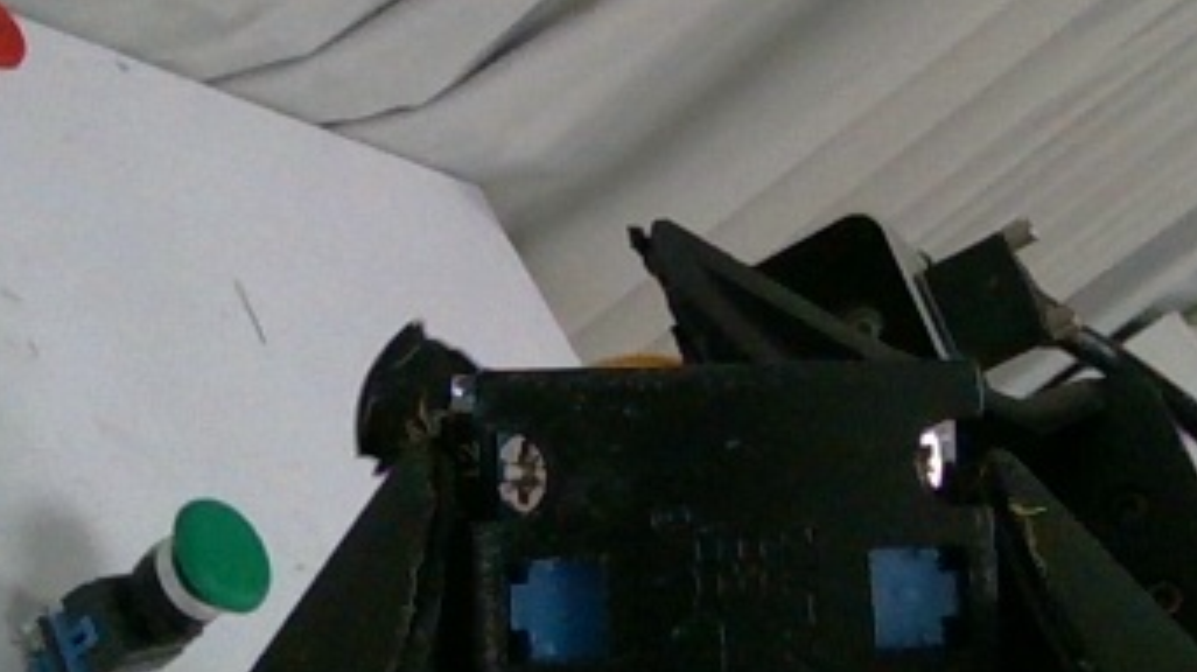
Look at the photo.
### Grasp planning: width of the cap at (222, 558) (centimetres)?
approx. 3.7 centimetres

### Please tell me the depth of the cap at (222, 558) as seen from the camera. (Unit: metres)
approx. 0.429 metres

